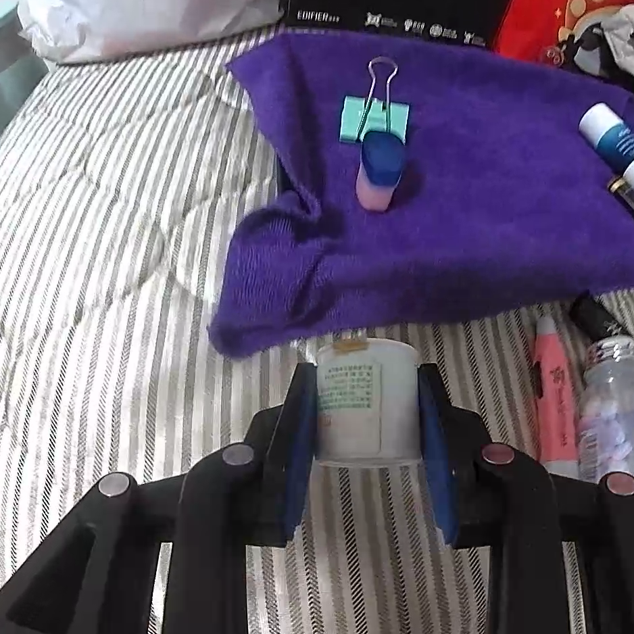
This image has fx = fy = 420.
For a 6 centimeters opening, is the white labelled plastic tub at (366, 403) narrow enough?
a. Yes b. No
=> a
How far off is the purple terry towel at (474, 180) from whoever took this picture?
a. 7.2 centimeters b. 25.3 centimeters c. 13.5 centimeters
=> b
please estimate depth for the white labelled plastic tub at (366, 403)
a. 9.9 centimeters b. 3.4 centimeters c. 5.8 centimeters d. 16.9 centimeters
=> a
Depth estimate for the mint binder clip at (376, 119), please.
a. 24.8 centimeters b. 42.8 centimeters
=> a
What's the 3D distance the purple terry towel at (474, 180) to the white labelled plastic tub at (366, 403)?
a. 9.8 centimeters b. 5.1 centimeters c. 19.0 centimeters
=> c
